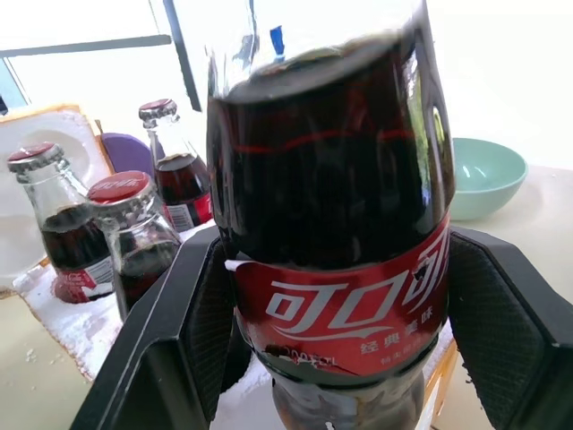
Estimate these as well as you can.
The camera sees pixel (475, 265) at a depth of 0.073 meters.
From the viewpoint of this photo, pixel (81, 221) is 0.214 meters away.
The camera is separated from pixel (334, 248) by 0.061 meters.
Checking pixel (139, 183) against pixel (513, 338), the one with less depth is pixel (513, 338).
Pixel (366, 241) lies at roughly 0.061 meters from the camera.
From the lens, pixel (482, 311) is about 0.071 meters away.
Pixel (366, 241) and pixel (139, 183) sit about 0.122 meters from each other.
